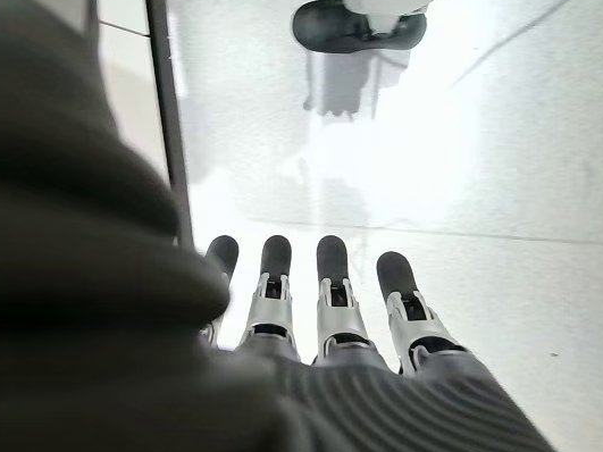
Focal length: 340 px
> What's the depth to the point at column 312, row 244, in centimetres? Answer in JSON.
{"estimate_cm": 57.3}
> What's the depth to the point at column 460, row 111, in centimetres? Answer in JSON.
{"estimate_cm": 47.8}
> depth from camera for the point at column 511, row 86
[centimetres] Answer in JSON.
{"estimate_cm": 45.9}
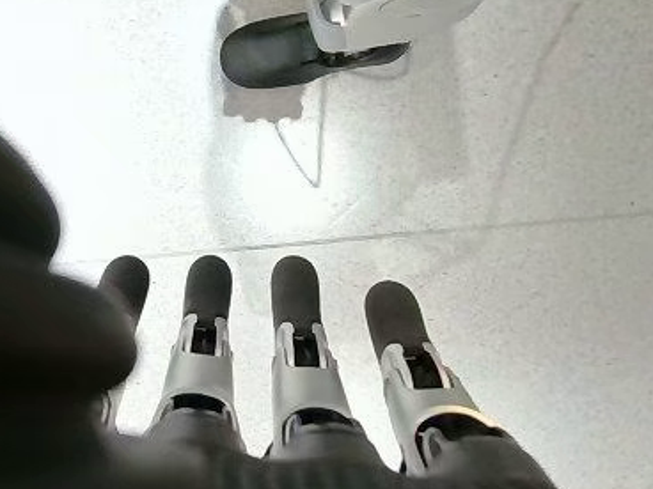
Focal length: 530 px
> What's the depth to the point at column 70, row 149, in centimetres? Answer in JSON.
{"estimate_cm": 54.7}
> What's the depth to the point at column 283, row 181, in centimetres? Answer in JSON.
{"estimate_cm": 56.7}
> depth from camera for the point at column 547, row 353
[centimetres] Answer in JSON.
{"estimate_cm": 62.6}
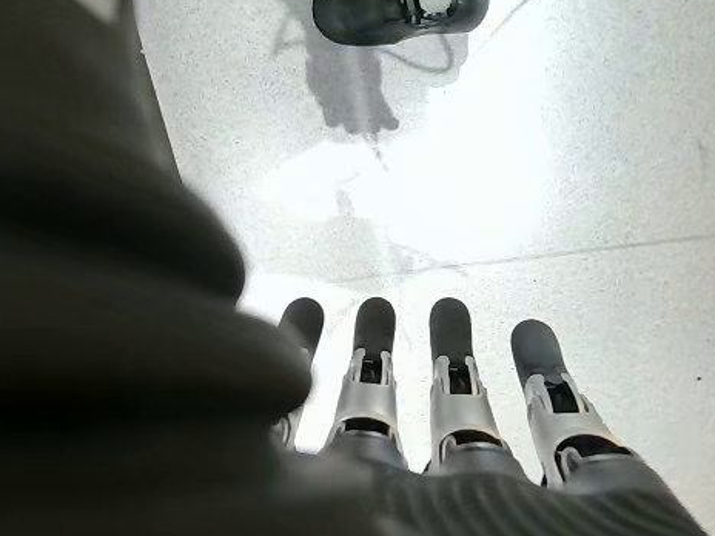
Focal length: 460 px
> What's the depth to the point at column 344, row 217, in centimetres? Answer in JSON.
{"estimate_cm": 56.3}
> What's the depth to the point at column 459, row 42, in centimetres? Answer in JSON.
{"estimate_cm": 49.7}
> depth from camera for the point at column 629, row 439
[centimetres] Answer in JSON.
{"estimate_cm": 58.3}
